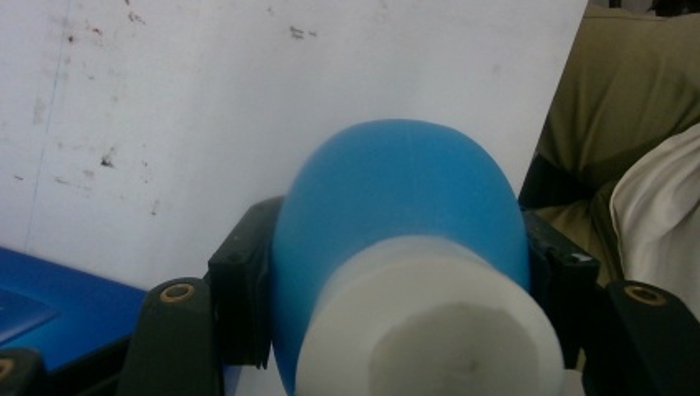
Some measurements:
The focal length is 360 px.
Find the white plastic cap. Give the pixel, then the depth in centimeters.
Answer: x=438, y=329, 5.5cm
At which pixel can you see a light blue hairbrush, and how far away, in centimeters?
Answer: I can't spot any light blue hairbrush.
